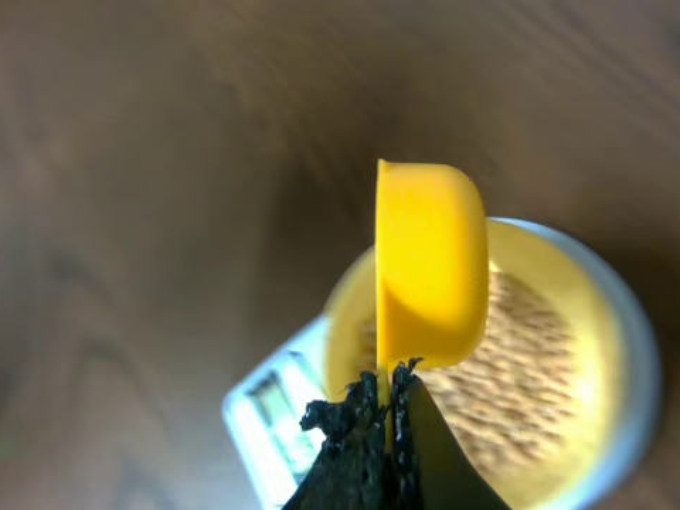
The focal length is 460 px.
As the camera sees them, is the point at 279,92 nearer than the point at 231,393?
No

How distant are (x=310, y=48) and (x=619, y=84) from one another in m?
0.255

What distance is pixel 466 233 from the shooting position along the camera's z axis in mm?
115

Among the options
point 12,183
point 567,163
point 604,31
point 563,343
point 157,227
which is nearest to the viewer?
point 563,343

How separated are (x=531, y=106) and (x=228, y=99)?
0.875 ft

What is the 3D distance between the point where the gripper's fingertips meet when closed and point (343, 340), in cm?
11.8

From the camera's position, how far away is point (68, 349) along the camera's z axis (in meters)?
0.384

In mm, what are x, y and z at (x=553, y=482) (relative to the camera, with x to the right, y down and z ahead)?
(77, 82, 159)

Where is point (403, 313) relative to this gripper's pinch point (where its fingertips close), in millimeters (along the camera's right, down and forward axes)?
(9, -20, 17)

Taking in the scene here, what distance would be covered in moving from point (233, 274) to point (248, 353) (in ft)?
0.209

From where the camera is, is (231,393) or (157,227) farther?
(157,227)

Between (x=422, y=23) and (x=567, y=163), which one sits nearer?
(x=567, y=163)

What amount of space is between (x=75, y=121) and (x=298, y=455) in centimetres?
44.2

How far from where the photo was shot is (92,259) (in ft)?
1.360

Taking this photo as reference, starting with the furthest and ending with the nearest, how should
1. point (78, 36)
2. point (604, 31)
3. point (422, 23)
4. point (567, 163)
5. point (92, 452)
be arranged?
point (78, 36) → point (422, 23) → point (92, 452) → point (604, 31) → point (567, 163)

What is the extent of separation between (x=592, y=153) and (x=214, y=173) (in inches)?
11.45

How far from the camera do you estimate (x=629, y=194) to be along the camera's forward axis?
258mm

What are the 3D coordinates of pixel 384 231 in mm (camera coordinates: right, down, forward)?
(11, -6, 114)

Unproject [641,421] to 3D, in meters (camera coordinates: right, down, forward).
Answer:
(0.134, 0.074, 0.194)

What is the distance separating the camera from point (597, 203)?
0.264 meters

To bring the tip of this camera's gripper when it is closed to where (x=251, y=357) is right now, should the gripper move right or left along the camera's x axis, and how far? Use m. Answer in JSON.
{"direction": "left", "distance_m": 0.066}

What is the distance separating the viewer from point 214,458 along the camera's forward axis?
298 mm

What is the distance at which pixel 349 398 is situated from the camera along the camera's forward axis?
0.288 ft

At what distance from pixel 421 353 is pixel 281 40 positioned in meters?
0.398

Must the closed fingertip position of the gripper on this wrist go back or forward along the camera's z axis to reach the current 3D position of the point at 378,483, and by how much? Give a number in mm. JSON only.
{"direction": "back", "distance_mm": 32}

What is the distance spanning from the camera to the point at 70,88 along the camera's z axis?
54.1 centimetres

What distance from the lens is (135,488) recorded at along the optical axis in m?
0.313
